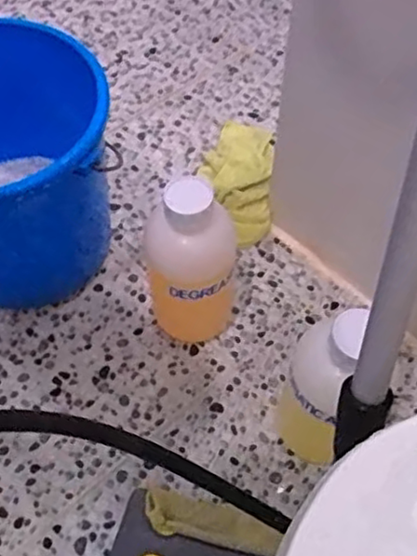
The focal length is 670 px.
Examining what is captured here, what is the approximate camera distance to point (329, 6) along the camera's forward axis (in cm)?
57.9

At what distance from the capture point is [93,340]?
2.597 feet

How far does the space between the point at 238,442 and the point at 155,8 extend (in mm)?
766

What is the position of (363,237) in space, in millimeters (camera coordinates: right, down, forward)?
(191, -50, 828)

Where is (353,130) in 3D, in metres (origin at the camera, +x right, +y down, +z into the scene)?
(0.154, -0.157, 0.709)

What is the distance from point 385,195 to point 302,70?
17.2 cm

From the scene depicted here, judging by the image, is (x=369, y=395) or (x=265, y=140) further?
(x=265, y=140)

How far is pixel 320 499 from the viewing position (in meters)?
0.283

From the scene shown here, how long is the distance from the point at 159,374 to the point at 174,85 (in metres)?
0.485

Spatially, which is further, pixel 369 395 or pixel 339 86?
pixel 339 86

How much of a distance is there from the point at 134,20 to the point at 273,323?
62.1cm

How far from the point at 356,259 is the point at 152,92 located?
41.6 cm

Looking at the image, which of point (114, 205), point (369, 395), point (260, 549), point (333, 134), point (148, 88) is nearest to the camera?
point (369, 395)

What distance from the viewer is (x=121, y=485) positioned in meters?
0.703

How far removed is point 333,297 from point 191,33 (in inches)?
20.89

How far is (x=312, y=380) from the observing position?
589mm

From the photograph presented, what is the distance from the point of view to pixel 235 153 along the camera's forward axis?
90.7 centimetres

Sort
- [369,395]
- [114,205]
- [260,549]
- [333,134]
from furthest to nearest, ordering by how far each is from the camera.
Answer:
[114,205], [333,134], [260,549], [369,395]

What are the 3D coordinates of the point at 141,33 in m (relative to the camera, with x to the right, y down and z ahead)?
(-0.112, -0.406, 1.096)

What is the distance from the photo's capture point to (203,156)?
0.930 metres

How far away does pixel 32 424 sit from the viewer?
406mm

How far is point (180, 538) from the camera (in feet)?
2.176

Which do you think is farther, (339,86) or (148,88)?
(148,88)
